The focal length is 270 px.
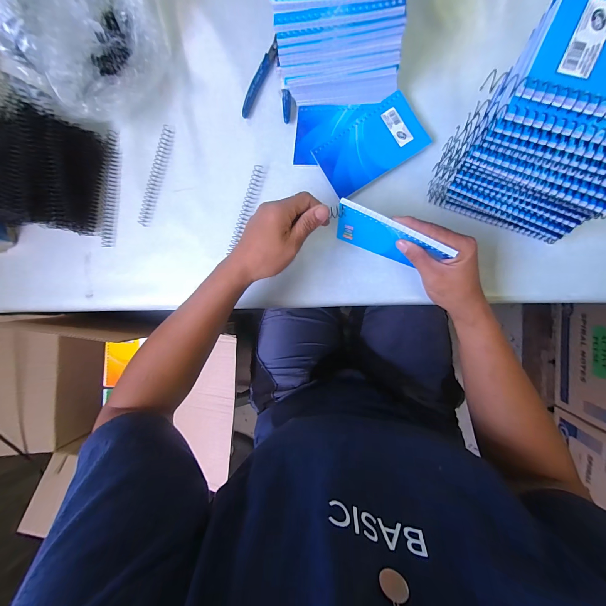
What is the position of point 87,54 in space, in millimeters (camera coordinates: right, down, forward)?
(-304, -351, 376)

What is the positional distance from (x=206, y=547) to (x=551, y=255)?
449 millimetres

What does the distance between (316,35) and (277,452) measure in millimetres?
432

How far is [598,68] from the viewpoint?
0.171 meters

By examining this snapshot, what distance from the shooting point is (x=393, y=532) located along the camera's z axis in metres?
0.195

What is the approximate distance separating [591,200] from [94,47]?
639mm

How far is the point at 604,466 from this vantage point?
0.684m

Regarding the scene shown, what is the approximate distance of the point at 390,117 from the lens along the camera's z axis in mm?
339

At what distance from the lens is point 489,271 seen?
1.110 ft

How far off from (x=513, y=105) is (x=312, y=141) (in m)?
0.237

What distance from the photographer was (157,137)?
1.335ft

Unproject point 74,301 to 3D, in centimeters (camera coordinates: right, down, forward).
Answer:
(-37.8, -0.3, 44.1)

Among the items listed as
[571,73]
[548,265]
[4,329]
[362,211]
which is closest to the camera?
[571,73]

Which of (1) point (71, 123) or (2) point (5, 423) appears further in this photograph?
(2) point (5, 423)

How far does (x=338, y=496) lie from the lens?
20.1cm

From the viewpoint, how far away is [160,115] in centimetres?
40.9

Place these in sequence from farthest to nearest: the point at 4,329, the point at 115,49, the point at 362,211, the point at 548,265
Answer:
1. the point at 4,329
2. the point at 115,49
3. the point at 548,265
4. the point at 362,211

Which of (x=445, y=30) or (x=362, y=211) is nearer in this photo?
(x=362, y=211)

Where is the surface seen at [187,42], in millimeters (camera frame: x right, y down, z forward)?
(-173, -389, 398)

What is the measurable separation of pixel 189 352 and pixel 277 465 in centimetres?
14.7

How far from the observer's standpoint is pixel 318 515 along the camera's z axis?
18.9 centimetres

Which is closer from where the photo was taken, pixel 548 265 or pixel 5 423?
pixel 548 265

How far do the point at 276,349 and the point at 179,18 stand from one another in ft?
1.798
